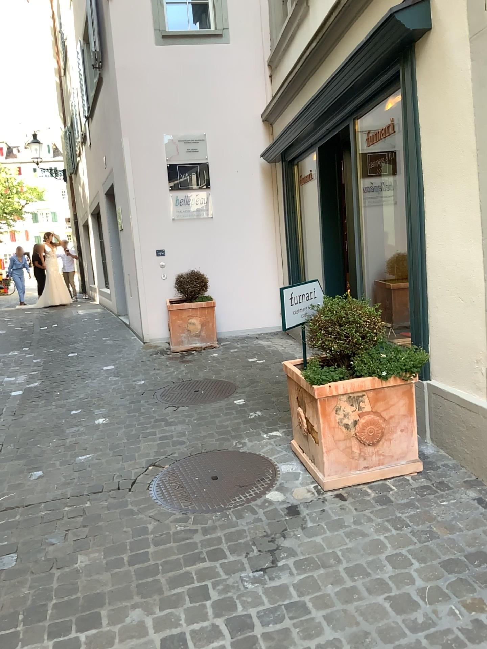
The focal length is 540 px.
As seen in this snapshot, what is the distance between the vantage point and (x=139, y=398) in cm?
452

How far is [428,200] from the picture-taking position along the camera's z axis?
9.66ft

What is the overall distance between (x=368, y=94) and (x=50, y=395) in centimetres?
355

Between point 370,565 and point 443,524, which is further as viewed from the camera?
point 443,524

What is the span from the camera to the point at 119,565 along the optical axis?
2.32 meters

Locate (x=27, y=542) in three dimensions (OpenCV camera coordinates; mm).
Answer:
(-1023, 1040, 2559)

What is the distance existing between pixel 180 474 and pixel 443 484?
1.43 meters

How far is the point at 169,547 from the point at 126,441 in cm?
132

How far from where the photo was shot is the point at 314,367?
2.90 m

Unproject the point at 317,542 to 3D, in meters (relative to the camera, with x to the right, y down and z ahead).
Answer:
(0.31, 0.95, 2.34)

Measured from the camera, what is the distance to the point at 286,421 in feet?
12.3

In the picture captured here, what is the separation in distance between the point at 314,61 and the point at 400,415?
130 inches

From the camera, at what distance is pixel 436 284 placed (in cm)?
299

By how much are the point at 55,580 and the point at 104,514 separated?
49 centimetres

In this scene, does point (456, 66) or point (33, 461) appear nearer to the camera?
point (456, 66)

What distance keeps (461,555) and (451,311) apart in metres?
1.27

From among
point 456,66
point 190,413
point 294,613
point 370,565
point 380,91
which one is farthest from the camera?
point 190,413

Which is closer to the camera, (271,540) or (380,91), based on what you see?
(271,540)

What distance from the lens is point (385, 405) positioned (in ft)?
9.10

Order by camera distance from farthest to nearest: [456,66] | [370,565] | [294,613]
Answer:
[456,66] → [370,565] → [294,613]

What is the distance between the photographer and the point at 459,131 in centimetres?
261

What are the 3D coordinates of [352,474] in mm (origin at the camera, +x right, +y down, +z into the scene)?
(555, 778, 2779)

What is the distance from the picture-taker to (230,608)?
2006 millimetres
